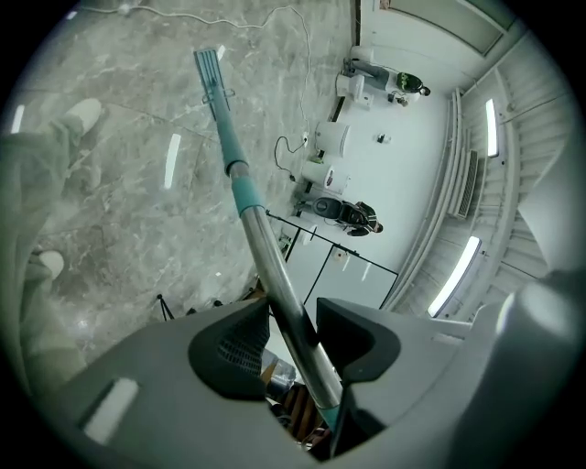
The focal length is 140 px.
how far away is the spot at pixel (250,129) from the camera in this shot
about 75 cm

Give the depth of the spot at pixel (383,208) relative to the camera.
about 239 cm

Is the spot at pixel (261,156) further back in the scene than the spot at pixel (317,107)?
no

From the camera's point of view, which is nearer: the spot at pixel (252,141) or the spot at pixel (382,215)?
the spot at pixel (252,141)

